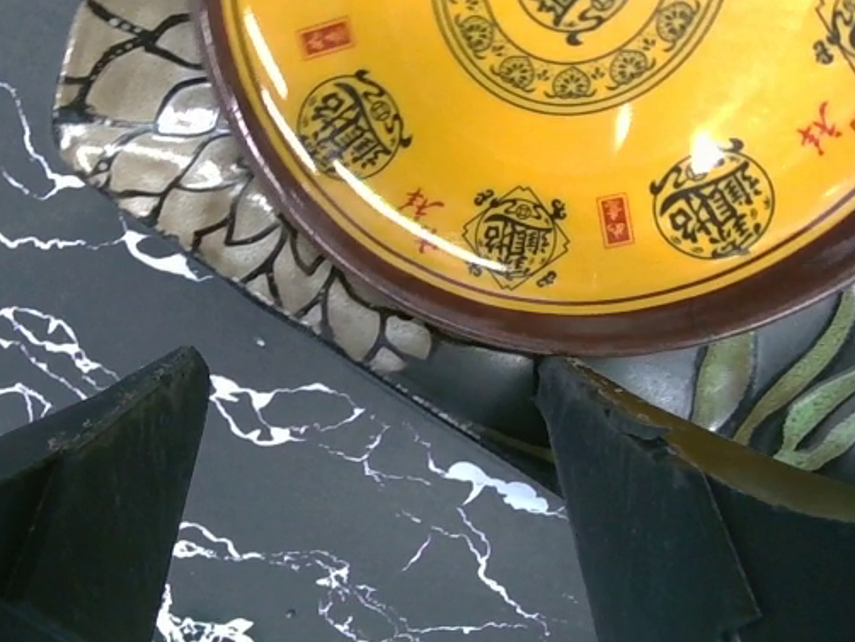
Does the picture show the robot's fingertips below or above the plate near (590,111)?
below
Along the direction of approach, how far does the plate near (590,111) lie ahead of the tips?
3.3cm
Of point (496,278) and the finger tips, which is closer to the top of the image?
point (496,278)
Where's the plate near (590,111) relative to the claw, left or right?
right
